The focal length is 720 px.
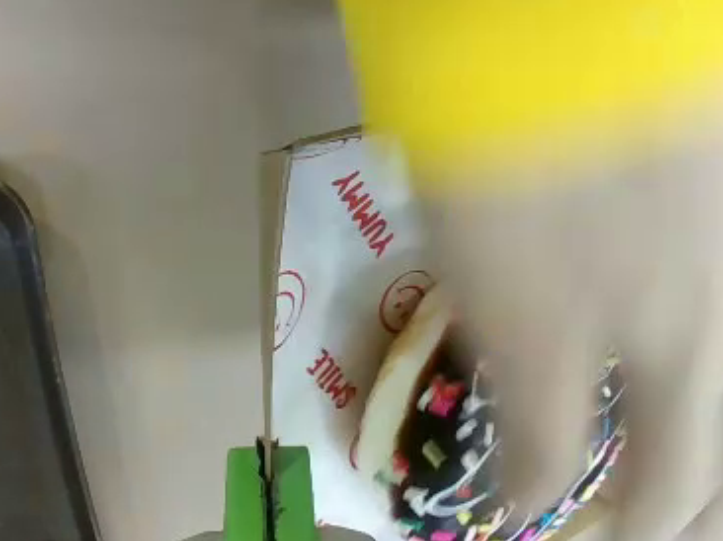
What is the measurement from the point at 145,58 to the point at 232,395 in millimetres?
188

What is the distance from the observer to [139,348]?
14.56 inches

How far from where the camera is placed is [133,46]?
0.336 meters

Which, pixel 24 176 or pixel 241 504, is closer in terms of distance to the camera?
pixel 241 504

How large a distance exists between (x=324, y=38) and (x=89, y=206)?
15.0cm

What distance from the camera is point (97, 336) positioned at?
1.191 ft

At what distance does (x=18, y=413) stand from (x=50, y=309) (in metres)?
0.065

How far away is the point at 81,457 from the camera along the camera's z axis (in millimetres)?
376

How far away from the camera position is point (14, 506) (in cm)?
36.8

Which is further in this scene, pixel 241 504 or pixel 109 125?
pixel 109 125

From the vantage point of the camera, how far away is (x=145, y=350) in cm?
37.1

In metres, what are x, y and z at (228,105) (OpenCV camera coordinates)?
(-0.067, -0.084, 0.354)

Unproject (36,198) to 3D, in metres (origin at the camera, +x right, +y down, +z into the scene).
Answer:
(-0.166, -0.037, 0.340)

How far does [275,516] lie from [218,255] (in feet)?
0.855

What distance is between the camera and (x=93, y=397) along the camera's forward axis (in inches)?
14.56

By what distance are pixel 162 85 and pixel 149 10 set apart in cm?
4.0

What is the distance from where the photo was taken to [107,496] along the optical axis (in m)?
0.384

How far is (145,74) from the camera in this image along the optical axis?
0.341 m

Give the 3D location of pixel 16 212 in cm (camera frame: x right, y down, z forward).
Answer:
(-16.5, -2.8, 31.6)

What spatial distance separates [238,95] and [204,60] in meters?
0.025

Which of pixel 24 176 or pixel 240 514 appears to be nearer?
pixel 240 514
